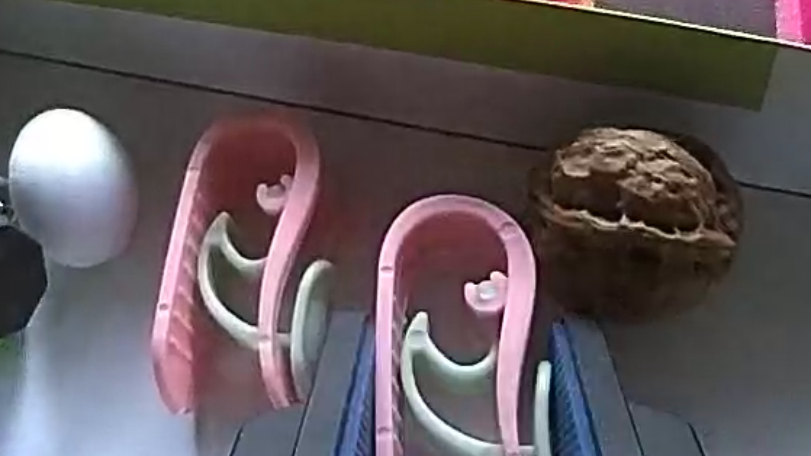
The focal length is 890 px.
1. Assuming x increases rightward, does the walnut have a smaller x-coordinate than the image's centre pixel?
No
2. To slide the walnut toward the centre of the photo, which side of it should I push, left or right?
Right
